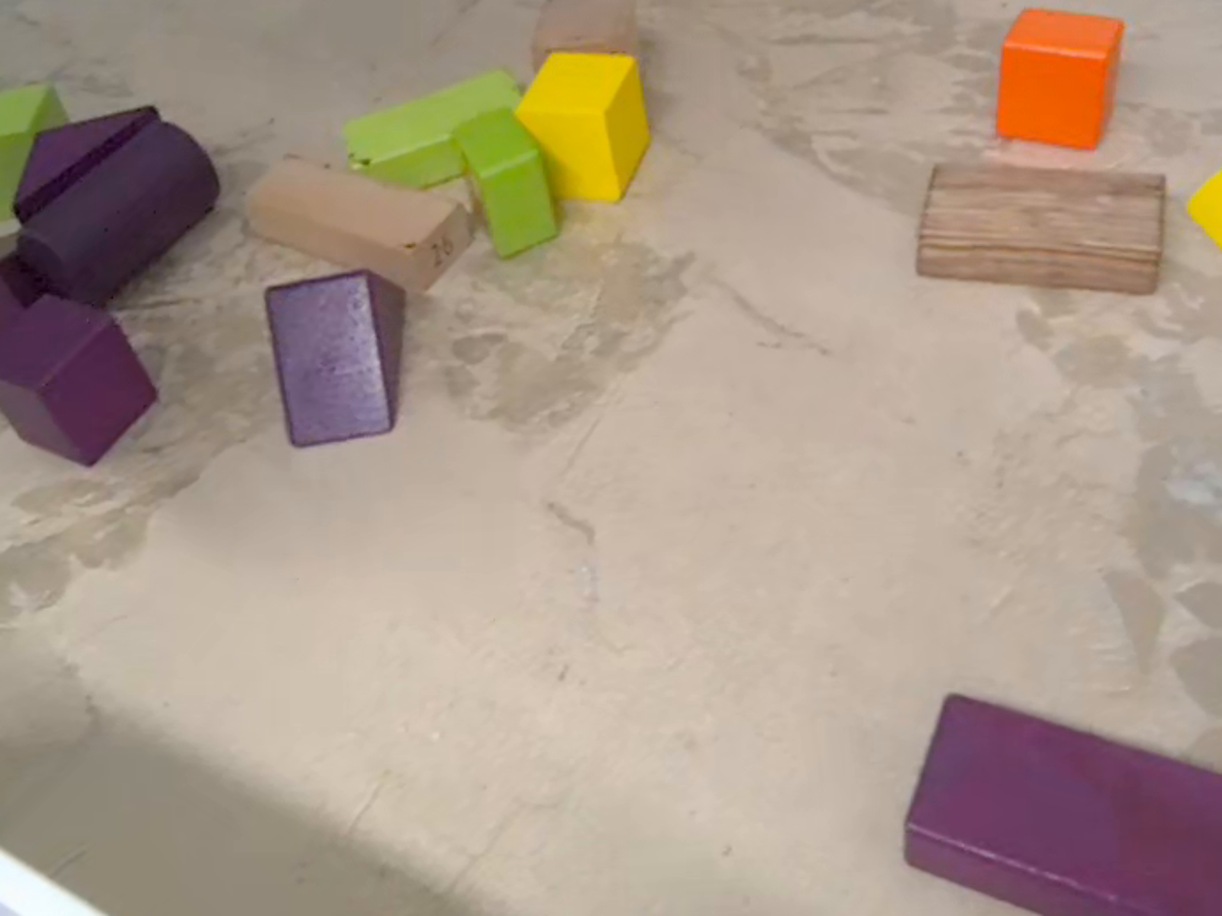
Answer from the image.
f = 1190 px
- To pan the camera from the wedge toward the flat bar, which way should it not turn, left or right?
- left
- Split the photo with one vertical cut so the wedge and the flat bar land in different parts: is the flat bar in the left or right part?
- right
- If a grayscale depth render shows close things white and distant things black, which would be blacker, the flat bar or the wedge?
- the wedge
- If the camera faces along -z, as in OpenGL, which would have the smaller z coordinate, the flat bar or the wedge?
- the wedge
